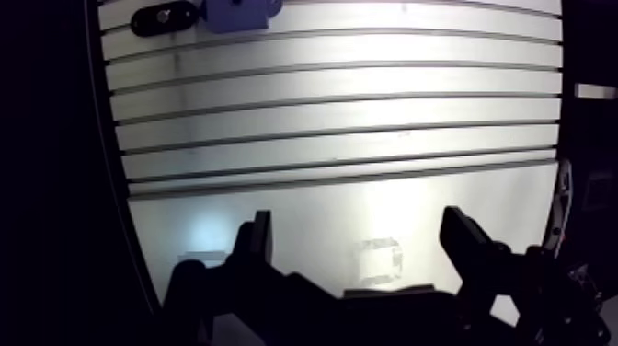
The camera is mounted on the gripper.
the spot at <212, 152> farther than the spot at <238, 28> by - 12.0 centimeters
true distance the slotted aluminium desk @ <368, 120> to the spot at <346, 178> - 9.9 centimeters
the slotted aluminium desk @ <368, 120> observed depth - 52.5 centimeters
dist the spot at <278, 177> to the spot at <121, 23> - 35.0 centimeters
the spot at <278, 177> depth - 55.3 centimeters
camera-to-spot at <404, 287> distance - 62.6 centimeters
